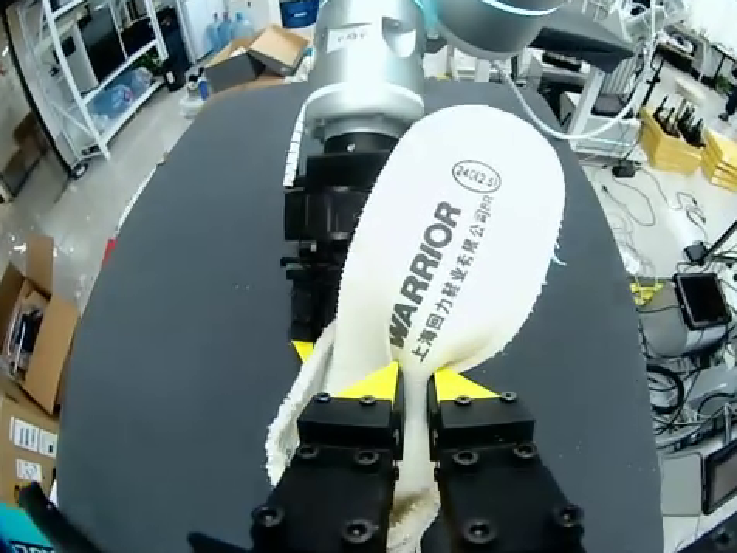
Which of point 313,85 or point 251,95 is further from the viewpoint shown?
point 251,95

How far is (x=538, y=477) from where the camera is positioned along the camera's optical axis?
60 mm

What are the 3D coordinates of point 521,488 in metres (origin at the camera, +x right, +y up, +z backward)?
(0.032, -0.050, -0.058)

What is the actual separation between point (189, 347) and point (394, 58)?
321 mm

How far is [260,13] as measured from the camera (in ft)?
7.89

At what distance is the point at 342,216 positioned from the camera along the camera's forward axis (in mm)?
172

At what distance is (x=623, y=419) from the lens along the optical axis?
8.34 inches

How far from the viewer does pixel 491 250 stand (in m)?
0.10

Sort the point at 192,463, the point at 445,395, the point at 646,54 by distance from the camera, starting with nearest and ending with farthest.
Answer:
the point at 445,395 → the point at 192,463 → the point at 646,54

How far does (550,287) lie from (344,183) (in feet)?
0.73

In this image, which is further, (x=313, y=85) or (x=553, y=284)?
(x=553, y=284)

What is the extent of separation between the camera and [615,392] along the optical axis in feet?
0.74

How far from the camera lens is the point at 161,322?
1.033ft

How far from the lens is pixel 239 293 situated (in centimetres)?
32.4

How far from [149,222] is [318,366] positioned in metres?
0.37

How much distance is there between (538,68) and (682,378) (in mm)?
1851

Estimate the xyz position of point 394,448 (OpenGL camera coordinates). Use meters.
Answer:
(0.005, -0.047, -0.080)

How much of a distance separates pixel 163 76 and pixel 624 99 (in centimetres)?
380.8

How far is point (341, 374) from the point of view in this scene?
0.14 meters

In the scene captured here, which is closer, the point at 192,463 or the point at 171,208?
the point at 192,463

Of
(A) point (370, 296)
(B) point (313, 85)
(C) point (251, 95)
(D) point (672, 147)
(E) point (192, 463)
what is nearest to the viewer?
(A) point (370, 296)

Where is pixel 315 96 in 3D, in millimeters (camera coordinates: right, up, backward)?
(-43, 128, -210)
